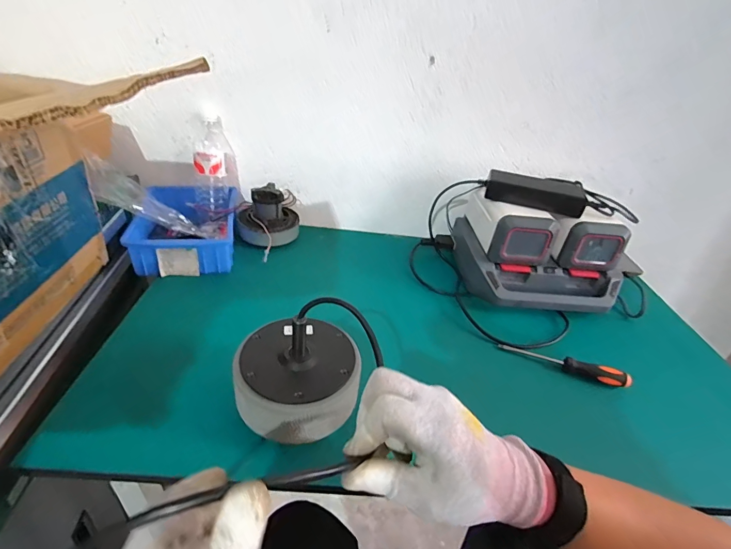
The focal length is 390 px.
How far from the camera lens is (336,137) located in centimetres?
82.5

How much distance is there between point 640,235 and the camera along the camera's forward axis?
3.880 ft

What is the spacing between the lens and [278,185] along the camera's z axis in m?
0.871

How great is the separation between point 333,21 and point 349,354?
605 millimetres

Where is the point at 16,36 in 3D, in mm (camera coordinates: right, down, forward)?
(-636, -434, 710)

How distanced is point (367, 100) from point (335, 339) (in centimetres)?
51.9

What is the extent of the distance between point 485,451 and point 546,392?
40.5 cm

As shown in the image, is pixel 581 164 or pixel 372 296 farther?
pixel 581 164

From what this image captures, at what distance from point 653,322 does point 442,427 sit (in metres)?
0.681

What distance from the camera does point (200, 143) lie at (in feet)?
2.623

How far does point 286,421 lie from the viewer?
40.9 cm

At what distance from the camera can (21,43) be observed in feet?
2.345

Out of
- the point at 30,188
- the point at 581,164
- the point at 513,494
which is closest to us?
the point at 513,494

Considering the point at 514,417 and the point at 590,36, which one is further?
the point at 590,36

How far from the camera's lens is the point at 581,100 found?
2.656ft

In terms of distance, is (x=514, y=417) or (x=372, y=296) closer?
(x=514, y=417)

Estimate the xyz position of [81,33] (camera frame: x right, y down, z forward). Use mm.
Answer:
(-521, -441, 713)

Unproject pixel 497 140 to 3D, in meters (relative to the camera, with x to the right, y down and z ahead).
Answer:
(0.283, -0.286, 0.833)

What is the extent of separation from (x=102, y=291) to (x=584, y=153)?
3.257 ft

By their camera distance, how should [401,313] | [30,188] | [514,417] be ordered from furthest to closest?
1. [401,313]
2. [514,417]
3. [30,188]

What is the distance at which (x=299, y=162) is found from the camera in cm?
85.4

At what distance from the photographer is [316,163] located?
0.856 metres

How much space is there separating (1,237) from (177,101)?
54.8 centimetres
